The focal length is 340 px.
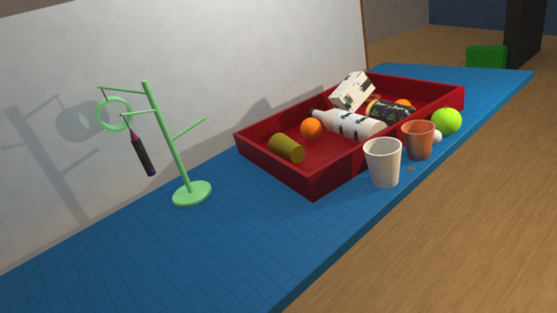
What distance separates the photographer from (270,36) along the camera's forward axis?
1312mm

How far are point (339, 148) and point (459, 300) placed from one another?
32.35 inches

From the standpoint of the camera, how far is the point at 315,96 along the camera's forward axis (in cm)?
122.2

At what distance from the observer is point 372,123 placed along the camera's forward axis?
3.081 ft

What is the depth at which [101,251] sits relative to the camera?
84.4 centimetres

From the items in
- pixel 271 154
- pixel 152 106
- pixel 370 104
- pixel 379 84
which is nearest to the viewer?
pixel 152 106

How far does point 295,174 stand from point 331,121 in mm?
296

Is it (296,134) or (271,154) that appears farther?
(296,134)

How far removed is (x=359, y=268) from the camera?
1.536m

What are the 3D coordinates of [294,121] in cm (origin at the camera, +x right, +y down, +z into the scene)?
(5.6, -12.4, 120.5)

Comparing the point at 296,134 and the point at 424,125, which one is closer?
the point at 424,125

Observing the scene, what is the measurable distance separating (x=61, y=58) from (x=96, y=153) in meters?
0.276

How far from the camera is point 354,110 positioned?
106.7 cm

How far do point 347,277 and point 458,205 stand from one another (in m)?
0.709

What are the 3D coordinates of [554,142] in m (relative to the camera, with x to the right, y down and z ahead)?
(1.614, -0.082, 1.998)

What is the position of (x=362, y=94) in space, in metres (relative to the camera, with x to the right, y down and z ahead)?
(0.261, -0.195, 1.069)

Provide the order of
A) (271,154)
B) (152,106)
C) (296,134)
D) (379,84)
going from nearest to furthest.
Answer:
1. (152,106)
2. (271,154)
3. (296,134)
4. (379,84)

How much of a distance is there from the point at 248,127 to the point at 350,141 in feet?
1.078

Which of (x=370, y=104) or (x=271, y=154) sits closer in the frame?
(x=271, y=154)

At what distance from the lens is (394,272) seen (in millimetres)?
1478

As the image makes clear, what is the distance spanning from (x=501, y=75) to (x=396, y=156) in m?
0.743

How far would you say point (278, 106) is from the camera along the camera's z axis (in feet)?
4.673

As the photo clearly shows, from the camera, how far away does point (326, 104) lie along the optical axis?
1261mm
